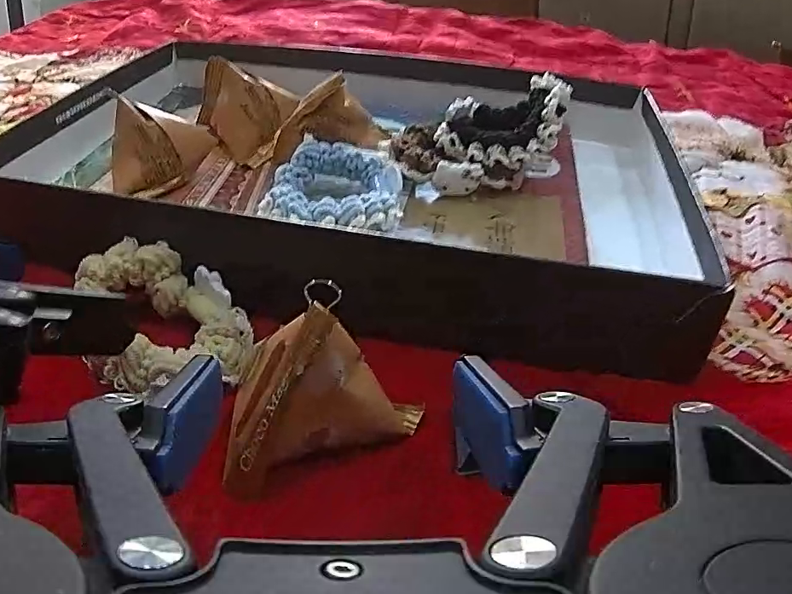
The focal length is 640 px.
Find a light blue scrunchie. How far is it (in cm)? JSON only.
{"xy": [350, 205], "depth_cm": 25.2}
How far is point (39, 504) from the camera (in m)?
0.140
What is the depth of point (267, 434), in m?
0.160
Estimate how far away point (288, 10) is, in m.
0.659
